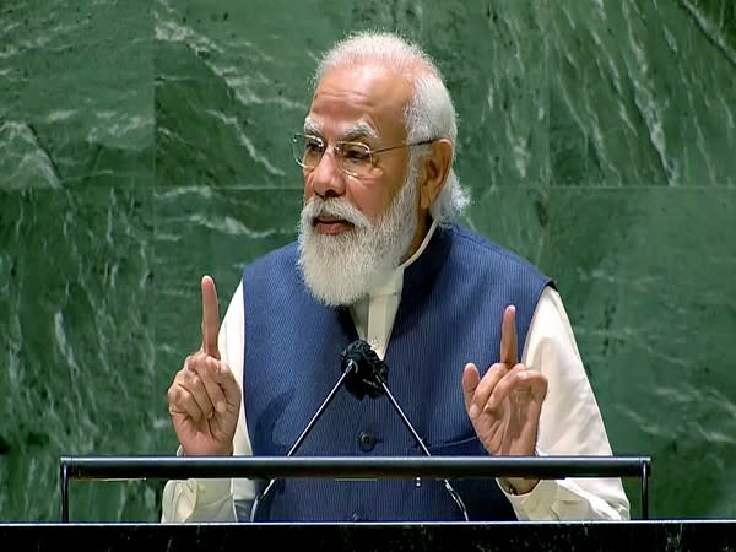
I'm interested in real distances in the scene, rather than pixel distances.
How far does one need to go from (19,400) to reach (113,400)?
0.29 meters

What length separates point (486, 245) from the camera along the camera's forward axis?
26.4 ft

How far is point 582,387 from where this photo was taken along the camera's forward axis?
7.42m

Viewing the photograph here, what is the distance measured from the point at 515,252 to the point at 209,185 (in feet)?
2.99

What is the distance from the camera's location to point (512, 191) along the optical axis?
9.93m

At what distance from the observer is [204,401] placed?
267 inches

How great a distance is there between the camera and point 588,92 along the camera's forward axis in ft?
32.4

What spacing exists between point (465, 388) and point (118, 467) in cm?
143

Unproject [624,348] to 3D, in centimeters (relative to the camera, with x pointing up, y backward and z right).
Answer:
(-21, -996, 75)

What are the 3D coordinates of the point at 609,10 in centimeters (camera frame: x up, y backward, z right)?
(76, -986, 69)

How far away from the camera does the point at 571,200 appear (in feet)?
32.6

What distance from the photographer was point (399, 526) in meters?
4.53

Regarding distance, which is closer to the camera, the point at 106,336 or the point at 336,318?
the point at 336,318

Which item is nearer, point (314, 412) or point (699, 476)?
point (314, 412)

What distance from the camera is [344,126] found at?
750cm

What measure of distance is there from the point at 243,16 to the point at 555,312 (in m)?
2.46

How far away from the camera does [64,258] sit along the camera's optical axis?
395 inches

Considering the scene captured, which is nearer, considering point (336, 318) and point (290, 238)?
point (336, 318)

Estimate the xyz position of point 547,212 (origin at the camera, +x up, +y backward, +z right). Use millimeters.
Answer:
(183, -9945, 522)

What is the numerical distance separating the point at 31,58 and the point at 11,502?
4.34 feet

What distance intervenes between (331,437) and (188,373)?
75 cm
